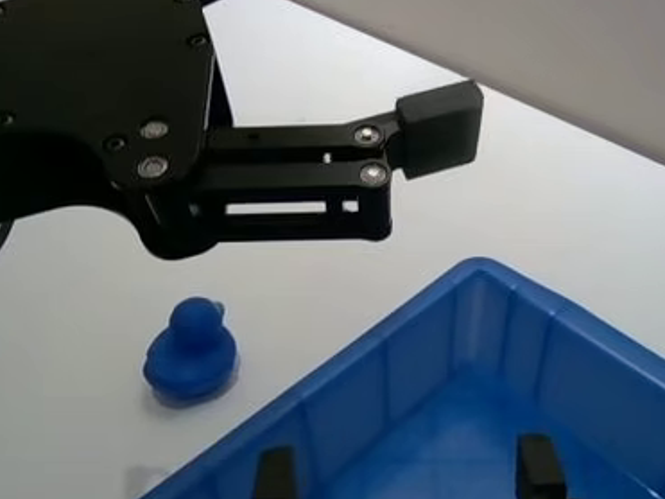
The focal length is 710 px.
* **depth to the spot at 393,300:** 43.0 centimetres
* **further back: the spot at 578,72 or the spot at 232,175:** the spot at 578,72
* **depth of the spot at 181,178:** 14.0 centimetres
* **the spot at 124,81 camera distance:** 15.4 centimetres
* **nearer item, the spot at 579,17 vs the spot at 230,146:** the spot at 230,146
* **the spot at 578,72 ↔ the spot at 232,175 distance:** 46.2 centimetres
* **the spot at 181,178 / the spot at 230,146 distance:** 1.3 centimetres
